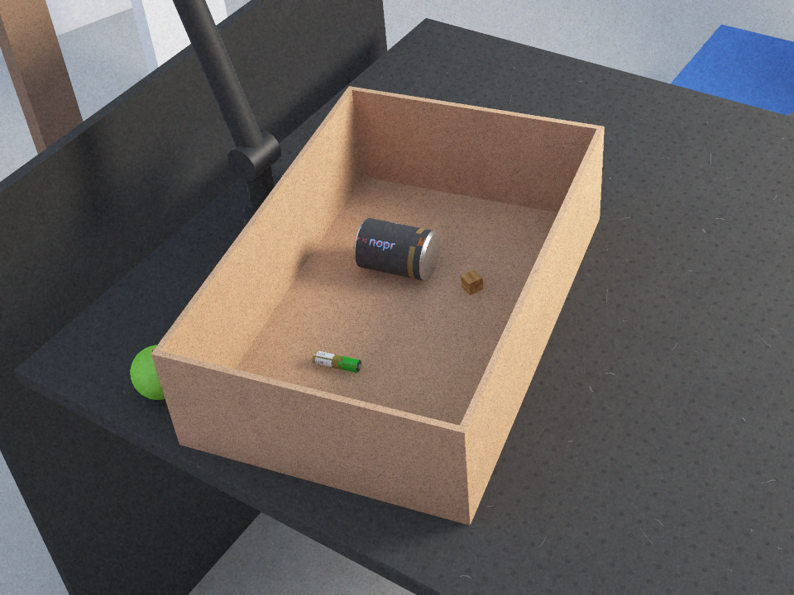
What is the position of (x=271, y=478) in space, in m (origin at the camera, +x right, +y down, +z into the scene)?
(-0.158, 0.227, 1.488)

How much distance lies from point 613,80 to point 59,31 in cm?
273.7

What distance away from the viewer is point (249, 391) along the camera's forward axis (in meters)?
1.399

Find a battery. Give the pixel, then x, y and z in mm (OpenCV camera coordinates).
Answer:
(337,361), at (-81, 87, 1602)

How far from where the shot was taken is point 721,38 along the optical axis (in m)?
3.359

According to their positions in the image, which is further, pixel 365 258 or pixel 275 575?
pixel 275 575

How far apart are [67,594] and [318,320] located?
1169 millimetres

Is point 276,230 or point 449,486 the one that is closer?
point 449,486

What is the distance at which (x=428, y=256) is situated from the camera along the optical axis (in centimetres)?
169.6

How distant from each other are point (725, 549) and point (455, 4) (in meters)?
3.120

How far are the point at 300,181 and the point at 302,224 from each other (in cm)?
7.0

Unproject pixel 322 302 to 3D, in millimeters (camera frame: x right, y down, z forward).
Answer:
(-108, 8, 1713)

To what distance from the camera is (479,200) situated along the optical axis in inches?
73.12

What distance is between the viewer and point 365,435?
1371 millimetres

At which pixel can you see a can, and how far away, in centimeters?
(396,249), 169.1 centimeters

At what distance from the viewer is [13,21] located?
2427mm

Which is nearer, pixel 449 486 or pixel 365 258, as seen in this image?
pixel 449 486

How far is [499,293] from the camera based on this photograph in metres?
1.698

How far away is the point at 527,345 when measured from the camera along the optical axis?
1.506 metres
